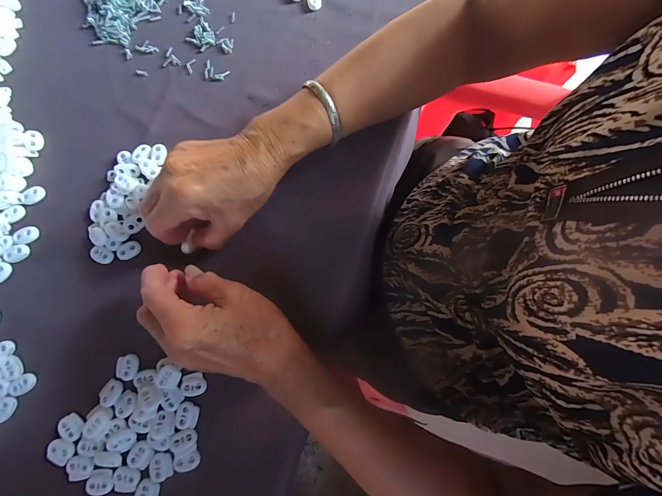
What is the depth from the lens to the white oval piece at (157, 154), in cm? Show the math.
Edge pixels: (158, 144), (158, 165)
Real span across the line of sight ≈ 2.3 cm
Apparent span = 165 − 144 = 21 px
Focal length ≈ 300 px
Distance = focal length × real span / apparent span = 300 × 2.3 / 21 = 32.9 cm
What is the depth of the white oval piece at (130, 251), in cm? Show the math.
Edge pixels: (117, 256), (140, 244)
Real span across the line of sight ≈ 2.5 cm
Apparent span = √((140 − 117)² + (256 − 244)²) = 26 px
Distance = focal length × real span / apparent span = 300 × 2.5 / 26 = 28.8 cm
